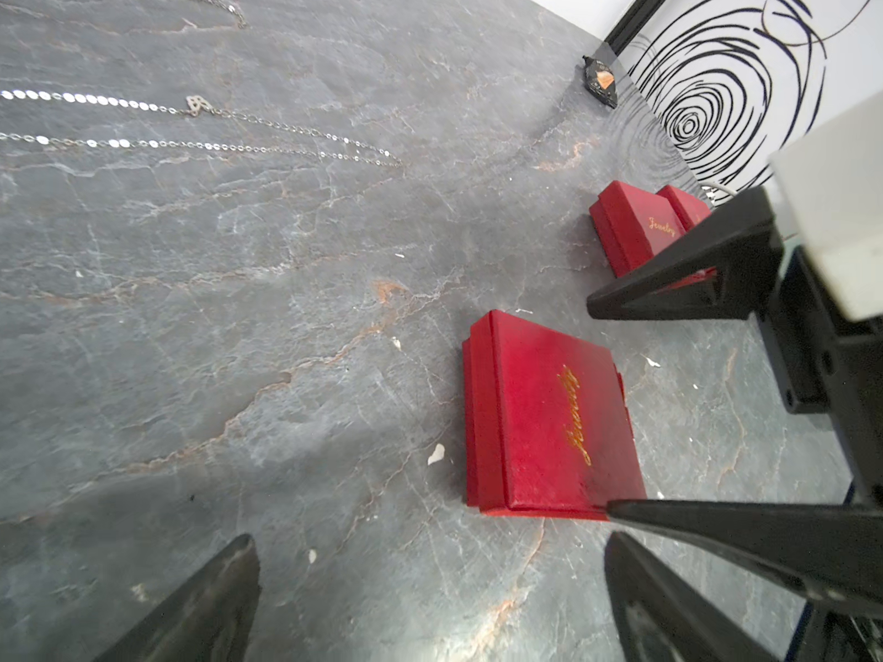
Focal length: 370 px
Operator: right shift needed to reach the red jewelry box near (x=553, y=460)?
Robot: yep
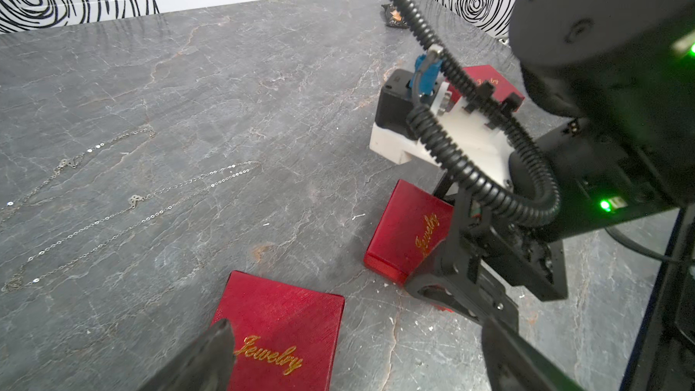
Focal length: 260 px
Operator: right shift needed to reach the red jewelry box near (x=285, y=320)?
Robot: nope
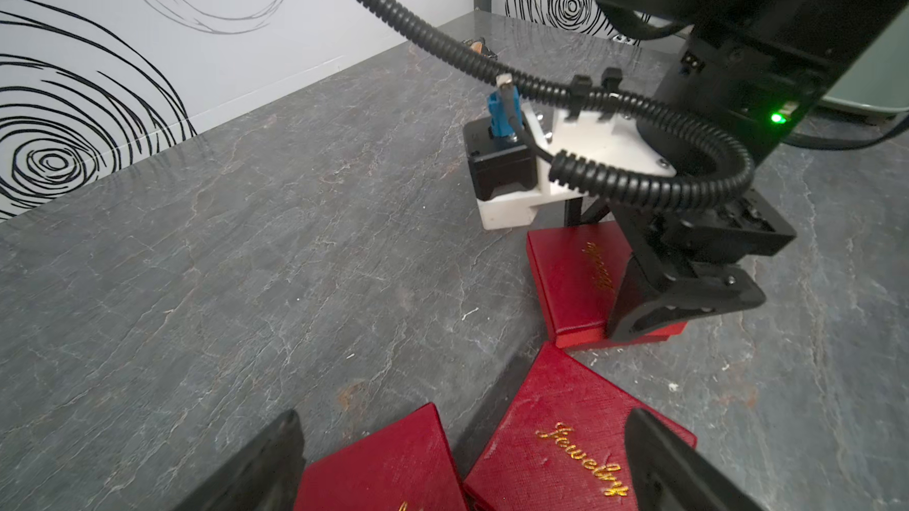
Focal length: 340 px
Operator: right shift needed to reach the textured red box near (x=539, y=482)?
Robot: yep
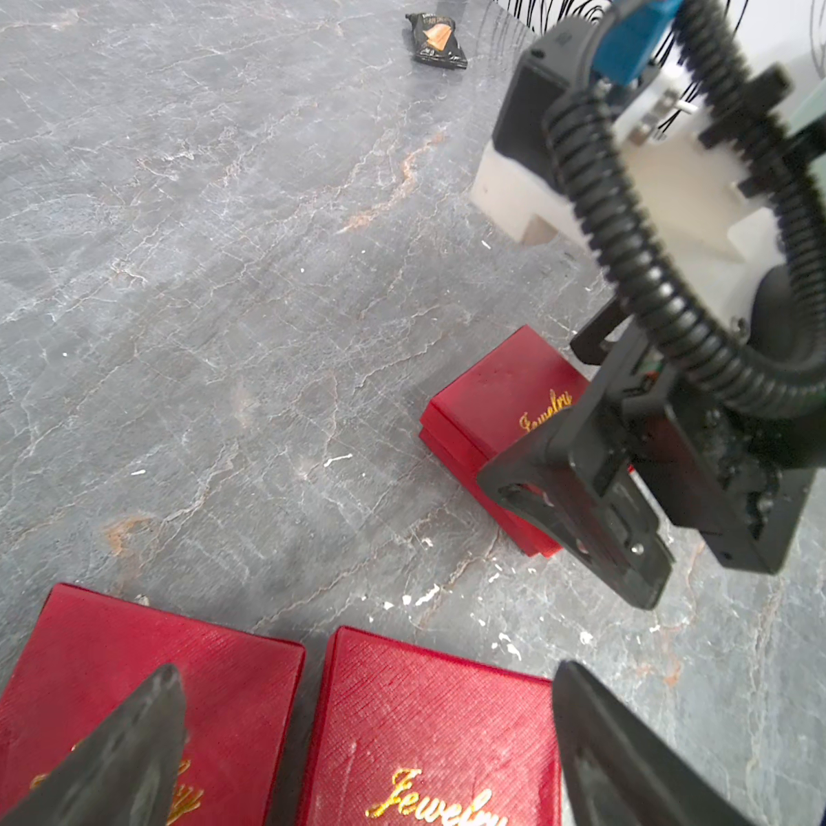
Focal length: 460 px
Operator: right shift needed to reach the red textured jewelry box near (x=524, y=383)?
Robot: yep
